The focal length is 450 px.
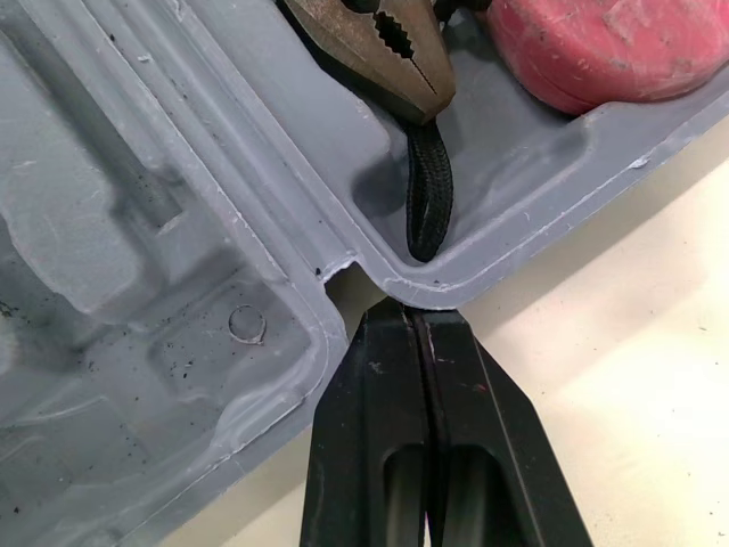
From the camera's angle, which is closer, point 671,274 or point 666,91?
point 666,91

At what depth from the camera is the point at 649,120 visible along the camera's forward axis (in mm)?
81

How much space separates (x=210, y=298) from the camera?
0.11m

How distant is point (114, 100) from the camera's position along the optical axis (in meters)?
0.08

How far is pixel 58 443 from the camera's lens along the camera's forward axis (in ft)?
0.35

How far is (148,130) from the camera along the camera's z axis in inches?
3.15

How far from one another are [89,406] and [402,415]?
3.37 inches

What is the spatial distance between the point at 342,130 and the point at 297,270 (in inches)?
1.10

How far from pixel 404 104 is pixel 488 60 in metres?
0.03

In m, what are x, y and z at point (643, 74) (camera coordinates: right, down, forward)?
(0.049, -0.036, 0.079)

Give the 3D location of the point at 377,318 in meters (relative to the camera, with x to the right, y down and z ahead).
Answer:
(0.002, 0.008, 0.084)

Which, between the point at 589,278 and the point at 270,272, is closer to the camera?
the point at 270,272

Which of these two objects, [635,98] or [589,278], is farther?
[589,278]

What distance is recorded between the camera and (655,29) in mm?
78

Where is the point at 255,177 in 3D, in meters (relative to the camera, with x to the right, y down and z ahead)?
(-0.020, -0.018, 0.081)

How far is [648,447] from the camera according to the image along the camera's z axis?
0.12m

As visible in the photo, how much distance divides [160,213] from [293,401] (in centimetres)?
4.7

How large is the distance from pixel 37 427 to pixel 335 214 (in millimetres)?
91

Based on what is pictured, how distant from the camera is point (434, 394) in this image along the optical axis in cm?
6.6

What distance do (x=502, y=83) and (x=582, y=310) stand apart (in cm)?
6.4

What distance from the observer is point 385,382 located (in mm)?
67
